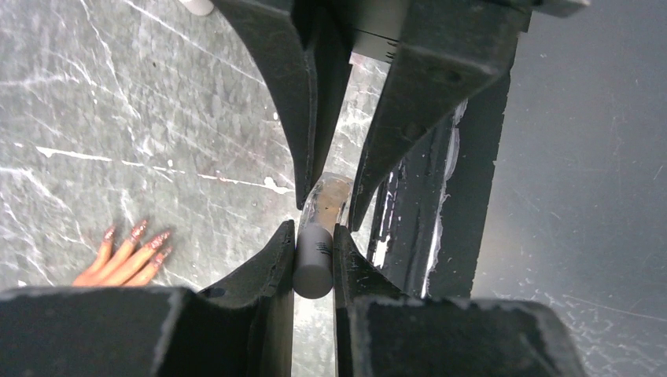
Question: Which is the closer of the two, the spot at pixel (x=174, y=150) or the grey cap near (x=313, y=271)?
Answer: grey cap near (x=313, y=271)

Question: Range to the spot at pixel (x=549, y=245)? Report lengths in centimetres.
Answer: 38.8

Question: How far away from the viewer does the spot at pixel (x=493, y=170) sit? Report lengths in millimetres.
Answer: 386

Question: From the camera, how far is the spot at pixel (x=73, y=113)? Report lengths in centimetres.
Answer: 41.8

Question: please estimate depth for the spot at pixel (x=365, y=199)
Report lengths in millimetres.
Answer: 145

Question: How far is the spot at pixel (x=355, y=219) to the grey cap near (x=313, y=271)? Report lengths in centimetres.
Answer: 4.3

